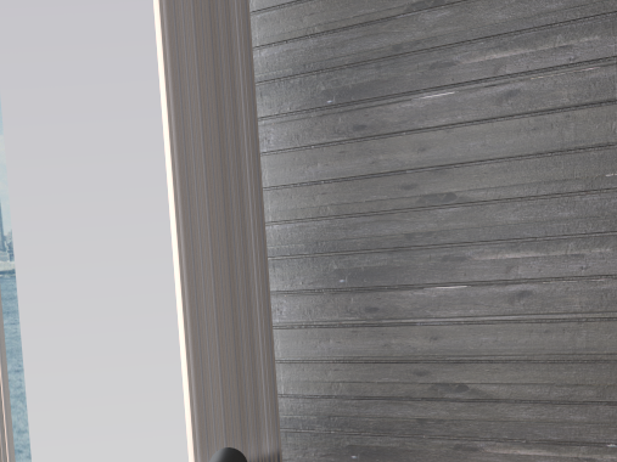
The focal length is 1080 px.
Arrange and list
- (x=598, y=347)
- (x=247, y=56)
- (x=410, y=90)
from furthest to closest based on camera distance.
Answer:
1. (x=247, y=56)
2. (x=410, y=90)
3. (x=598, y=347)

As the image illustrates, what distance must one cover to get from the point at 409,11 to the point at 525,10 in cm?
39

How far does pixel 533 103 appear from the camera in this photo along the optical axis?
3401 millimetres

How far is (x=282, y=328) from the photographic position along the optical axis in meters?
3.91

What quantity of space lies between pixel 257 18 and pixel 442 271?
3.76 feet

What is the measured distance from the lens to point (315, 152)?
12.5 ft

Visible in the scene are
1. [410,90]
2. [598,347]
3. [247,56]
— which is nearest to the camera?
[598,347]

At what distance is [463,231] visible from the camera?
3.53 metres

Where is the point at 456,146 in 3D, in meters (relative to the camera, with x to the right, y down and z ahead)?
(0.47, -0.27, 3.54)

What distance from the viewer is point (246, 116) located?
15.4 ft

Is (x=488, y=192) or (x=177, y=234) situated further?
(x=177, y=234)

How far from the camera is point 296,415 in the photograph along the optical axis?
12.8 ft

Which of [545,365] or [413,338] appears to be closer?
[545,365]

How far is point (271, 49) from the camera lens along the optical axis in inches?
154

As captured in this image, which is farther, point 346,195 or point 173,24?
point 173,24

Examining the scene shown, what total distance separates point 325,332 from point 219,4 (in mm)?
1589

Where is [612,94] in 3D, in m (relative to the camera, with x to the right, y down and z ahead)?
(0.87, -0.39, 3.28)

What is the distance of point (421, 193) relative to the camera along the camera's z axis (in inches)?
142

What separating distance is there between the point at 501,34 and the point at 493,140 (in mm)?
322

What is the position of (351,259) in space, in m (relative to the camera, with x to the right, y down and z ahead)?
(0.14, 0.10, 3.75)

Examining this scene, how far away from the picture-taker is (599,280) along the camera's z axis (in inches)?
130

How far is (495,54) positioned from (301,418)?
1.42m

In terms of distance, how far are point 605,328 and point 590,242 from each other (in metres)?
0.26
